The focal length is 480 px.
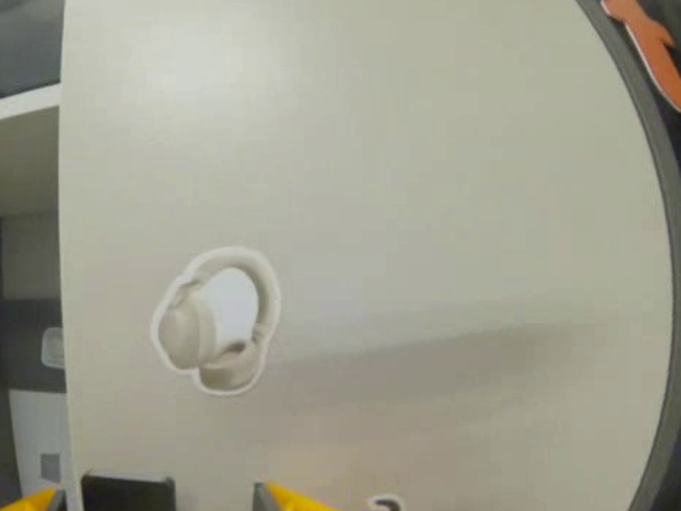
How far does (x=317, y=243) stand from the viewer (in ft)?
0.493

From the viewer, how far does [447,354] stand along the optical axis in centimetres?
15.1

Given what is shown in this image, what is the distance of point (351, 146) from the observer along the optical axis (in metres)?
0.155

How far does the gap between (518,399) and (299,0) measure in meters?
0.181

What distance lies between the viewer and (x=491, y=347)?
0.152 m

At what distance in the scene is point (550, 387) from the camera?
0.153 meters

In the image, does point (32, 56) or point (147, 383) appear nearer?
point (147, 383)

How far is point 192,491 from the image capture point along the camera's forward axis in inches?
5.42

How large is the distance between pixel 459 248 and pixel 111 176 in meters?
0.121

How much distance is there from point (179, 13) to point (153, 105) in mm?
49

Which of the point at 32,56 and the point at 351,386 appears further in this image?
the point at 32,56

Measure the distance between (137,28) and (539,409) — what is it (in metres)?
0.219

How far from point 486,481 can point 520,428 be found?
0.94 inches

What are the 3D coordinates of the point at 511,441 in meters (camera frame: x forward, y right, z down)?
(0.150, 0.068, 0.070)

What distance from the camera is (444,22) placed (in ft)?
0.542

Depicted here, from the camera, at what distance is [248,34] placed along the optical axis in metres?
0.157

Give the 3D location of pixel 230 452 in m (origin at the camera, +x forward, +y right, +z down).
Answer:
(0.141, -0.033, 0.074)

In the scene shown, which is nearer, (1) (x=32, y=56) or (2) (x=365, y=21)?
(2) (x=365, y=21)

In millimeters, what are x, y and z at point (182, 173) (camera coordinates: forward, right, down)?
(149, -51, -32)

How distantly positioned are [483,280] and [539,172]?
0.050 m

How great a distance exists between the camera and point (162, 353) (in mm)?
141
